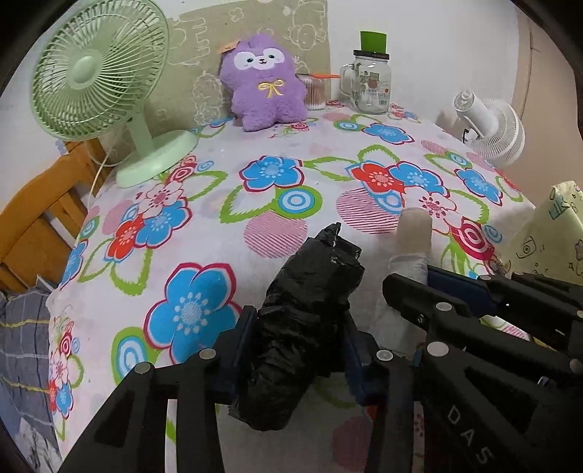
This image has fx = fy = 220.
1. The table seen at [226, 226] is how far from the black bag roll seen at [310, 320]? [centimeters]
13.7
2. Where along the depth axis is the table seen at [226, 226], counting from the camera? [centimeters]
19.9
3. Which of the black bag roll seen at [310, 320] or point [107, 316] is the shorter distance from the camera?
black bag roll seen at [310, 320]
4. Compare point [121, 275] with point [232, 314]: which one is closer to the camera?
point [232, 314]
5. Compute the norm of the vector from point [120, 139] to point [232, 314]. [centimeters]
49.2
